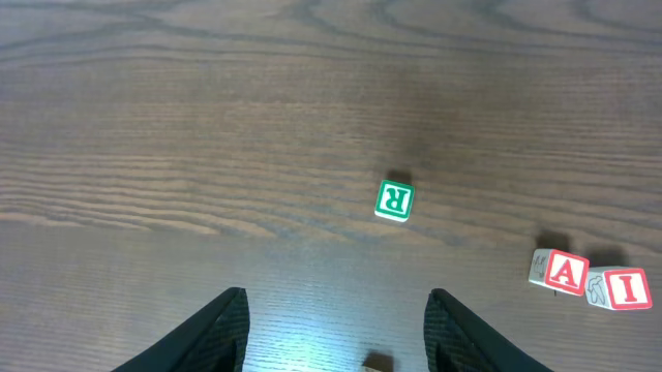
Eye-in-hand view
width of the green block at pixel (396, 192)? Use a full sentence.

A gripper closing on the green block at pixel (396, 192) needs an opening of about 2.9cm.

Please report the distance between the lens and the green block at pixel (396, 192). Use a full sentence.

The z-distance from the camera to the green block at pixel (396, 192) is 29.5cm.

